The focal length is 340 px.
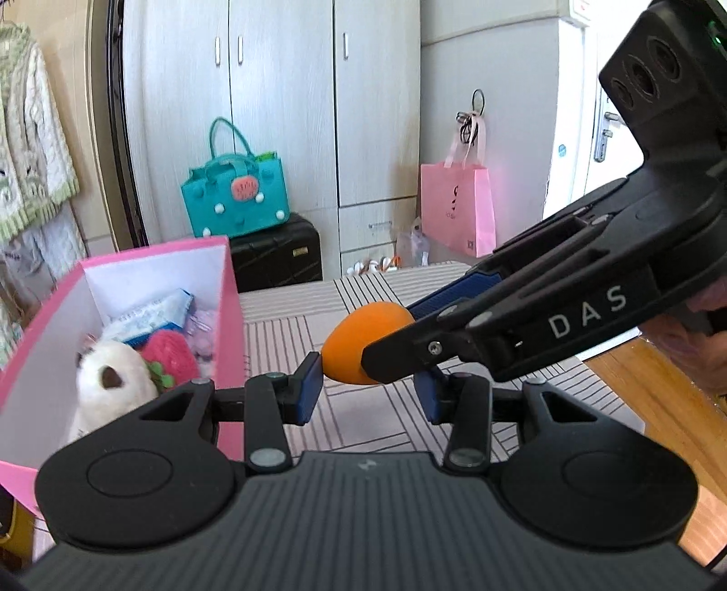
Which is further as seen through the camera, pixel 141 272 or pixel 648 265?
pixel 141 272

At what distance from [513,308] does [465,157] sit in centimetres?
101.5

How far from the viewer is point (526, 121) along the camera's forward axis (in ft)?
2.448

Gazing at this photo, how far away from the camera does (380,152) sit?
1211mm

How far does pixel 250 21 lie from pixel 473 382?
1.173 meters

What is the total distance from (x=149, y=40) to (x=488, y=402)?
3.966ft

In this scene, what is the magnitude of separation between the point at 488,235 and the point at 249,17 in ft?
3.365

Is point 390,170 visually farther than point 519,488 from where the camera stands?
Yes

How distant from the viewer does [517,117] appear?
77.5 cm

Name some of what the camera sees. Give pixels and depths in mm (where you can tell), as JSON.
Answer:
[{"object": "striped counter", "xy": [364, 291], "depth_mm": 472}, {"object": "pink box", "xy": [230, 314]}, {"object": "blue-and-white packet", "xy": [155, 314], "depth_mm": 322}, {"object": "orange ball", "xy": [364, 343], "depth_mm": 155}, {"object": "fluffy white plush", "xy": [114, 382], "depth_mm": 186}, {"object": "fuzzy pink strawberry", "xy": [171, 357], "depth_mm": 254}]

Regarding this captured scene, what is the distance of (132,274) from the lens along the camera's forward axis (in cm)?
33.5

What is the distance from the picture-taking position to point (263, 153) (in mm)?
1035

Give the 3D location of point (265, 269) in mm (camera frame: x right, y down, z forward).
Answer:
(-300, -34, 981)

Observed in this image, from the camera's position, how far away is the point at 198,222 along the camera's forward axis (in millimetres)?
876

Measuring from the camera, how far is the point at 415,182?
1334 mm

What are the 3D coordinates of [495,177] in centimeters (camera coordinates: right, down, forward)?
(38.0, -30.4, 91.8)

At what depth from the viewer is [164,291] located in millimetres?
358

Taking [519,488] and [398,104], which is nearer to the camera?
[519,488]
